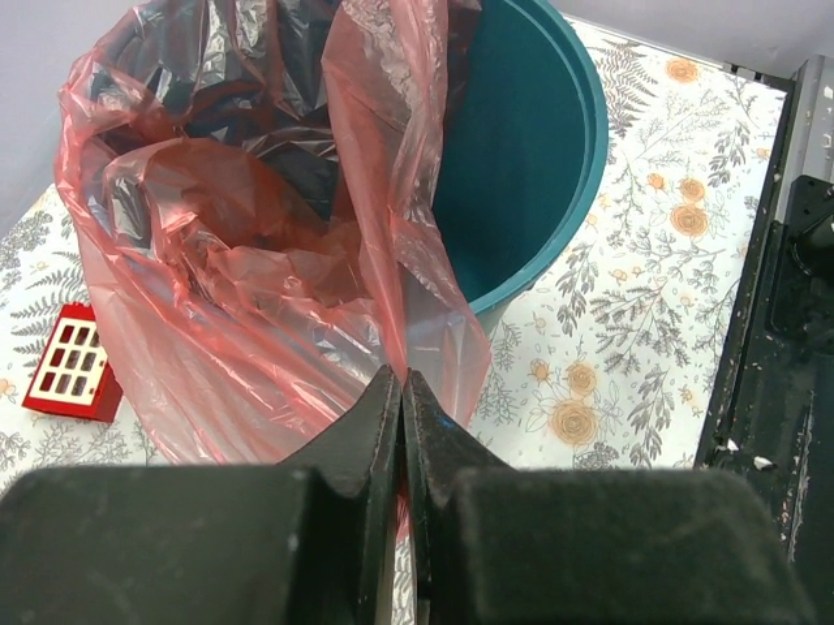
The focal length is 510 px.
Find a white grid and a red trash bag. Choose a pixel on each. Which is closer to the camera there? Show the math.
White grid: at (73, 357), depth ~ 44.1 cm
Red trash bag: at (248, 166), depth ~ 27.6 cm
Comparison: 27.6 < 44.1
Closer: red trash bag
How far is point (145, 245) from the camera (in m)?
0.198
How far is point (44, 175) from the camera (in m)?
0.547
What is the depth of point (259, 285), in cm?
18.4
